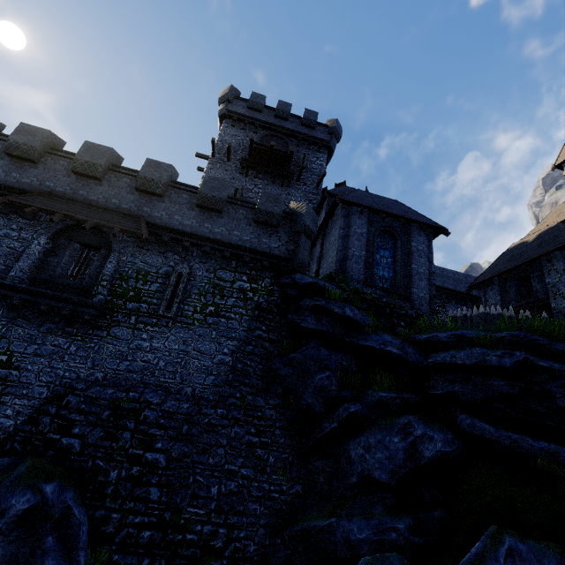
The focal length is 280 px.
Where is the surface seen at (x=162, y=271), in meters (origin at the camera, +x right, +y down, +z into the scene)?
(-5.64, -0.52, 13.33)

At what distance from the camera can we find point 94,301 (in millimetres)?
11680

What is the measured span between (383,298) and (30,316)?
1576 cm

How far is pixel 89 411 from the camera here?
10.4 meters

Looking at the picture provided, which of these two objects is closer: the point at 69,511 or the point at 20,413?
the point at 69,511

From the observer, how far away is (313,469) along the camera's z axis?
10633 millimetres

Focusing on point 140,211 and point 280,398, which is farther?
point 140,211

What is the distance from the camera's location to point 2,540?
285 inches

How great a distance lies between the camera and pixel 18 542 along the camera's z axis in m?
7.44

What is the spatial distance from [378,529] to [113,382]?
1038cm

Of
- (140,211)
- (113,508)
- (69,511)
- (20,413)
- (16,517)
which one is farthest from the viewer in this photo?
(140,211)

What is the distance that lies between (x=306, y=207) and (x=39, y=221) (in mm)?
12793

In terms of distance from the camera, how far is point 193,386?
1179 centimetres

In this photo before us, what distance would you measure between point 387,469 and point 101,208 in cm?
1561

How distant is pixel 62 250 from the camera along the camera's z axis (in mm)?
13148

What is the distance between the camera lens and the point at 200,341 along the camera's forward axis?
41.0ft

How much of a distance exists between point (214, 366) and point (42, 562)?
7.00 m

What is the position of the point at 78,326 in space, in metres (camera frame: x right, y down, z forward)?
(-8.51, 1.82, 11.77)

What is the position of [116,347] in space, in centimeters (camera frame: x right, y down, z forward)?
(-692, 270, 1175)

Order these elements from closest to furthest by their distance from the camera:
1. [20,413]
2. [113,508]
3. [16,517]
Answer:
[16,517]
[113,508]
[20,413]

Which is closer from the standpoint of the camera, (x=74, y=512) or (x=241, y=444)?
(x=74, y=512)

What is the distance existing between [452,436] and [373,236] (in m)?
10.5

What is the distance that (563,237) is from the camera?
15695mm
